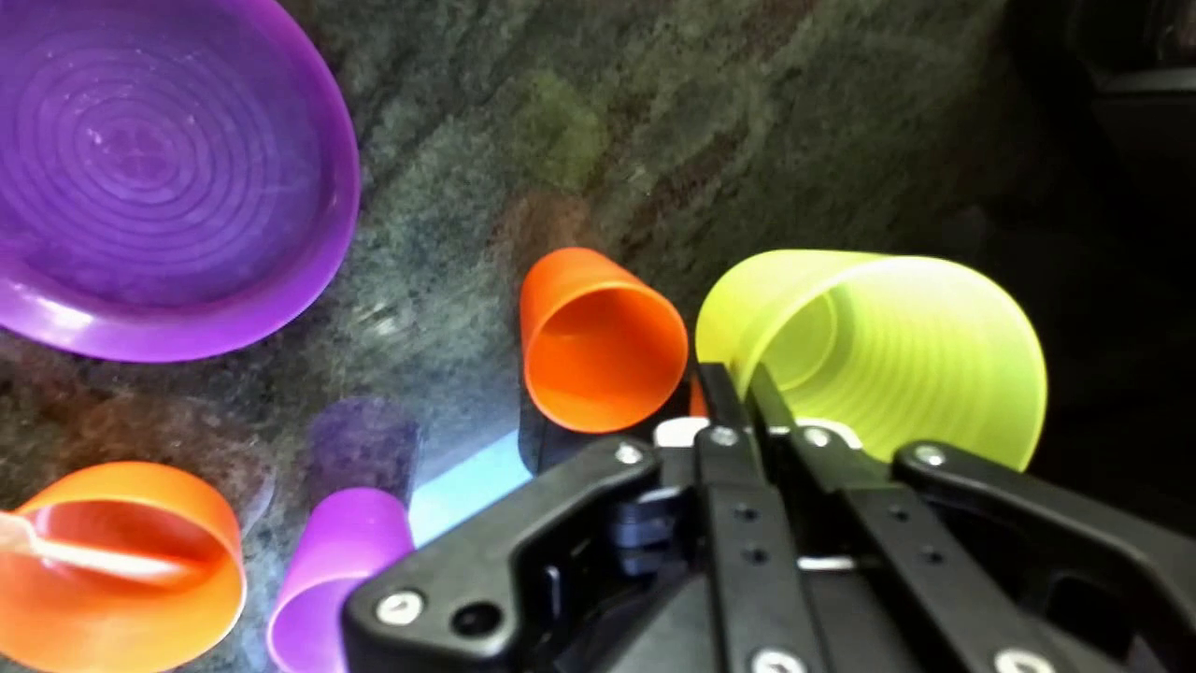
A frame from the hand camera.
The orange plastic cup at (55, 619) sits 36.0 centimeters from the camera.
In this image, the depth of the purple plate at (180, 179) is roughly 30.6 centimeters.
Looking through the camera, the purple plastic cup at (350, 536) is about 35.3 centimeters away.
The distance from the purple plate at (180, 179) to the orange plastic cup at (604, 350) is 21.3 centimeters.
